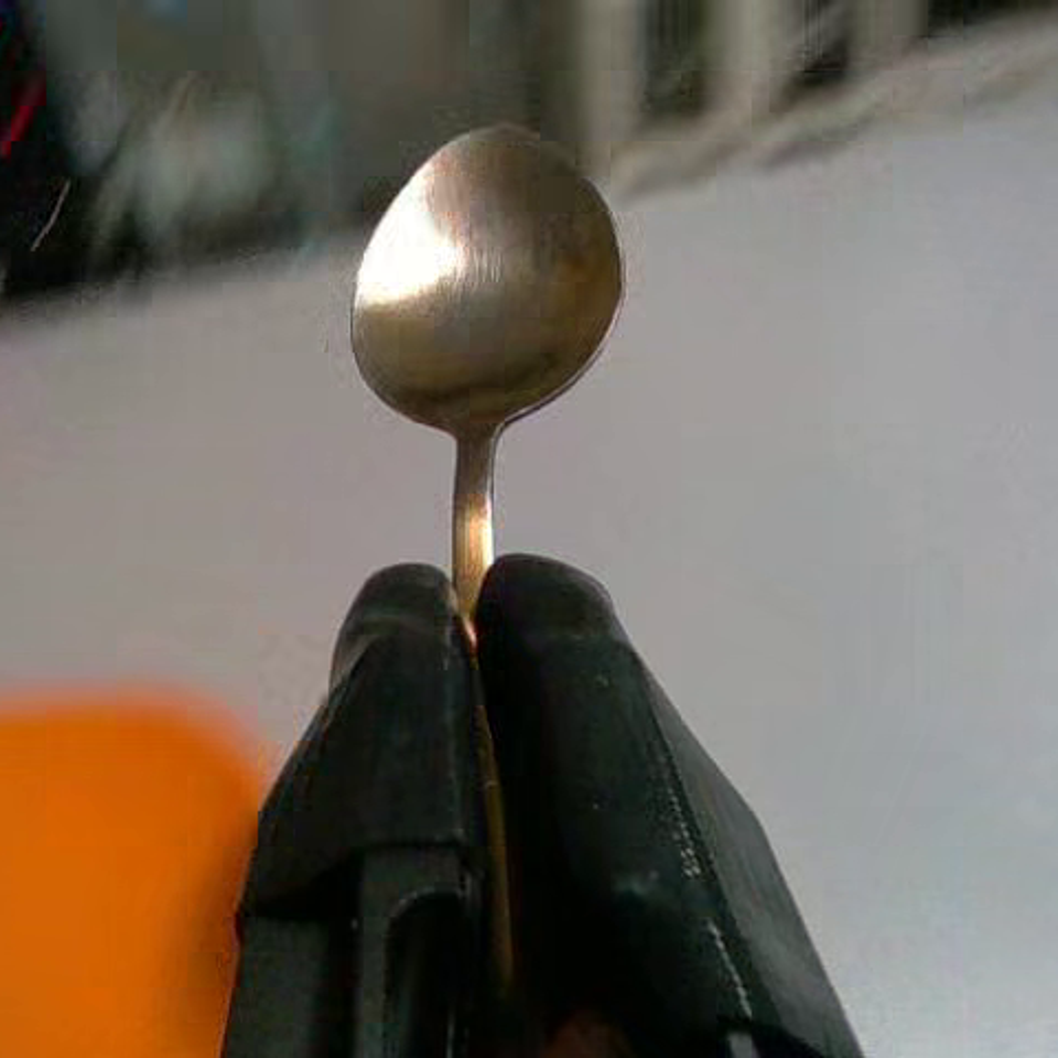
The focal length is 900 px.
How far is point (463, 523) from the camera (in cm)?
11.9
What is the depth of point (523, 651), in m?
0.076
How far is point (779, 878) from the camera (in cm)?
6.3
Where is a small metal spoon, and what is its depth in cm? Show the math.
Pixel: (488, 276)
Opposite edges: (353, 308), (550, 403)
Apparent size = sqrt((550 - 353)**2 + (403 - 308)**2) = 219 px
Physical size ~ 3.2 cm
Depth = focal length * physical size / apparent size = 900 * 3.2 / 219 = 13.2 cm
